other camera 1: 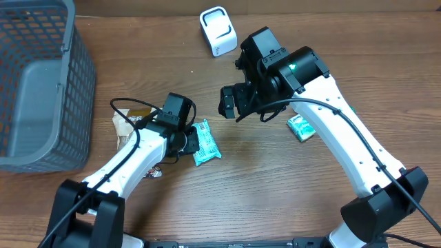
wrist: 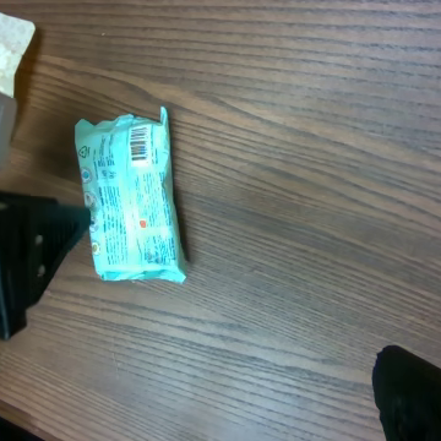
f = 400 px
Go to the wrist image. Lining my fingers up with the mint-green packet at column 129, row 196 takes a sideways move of 4.2 centimetres left.
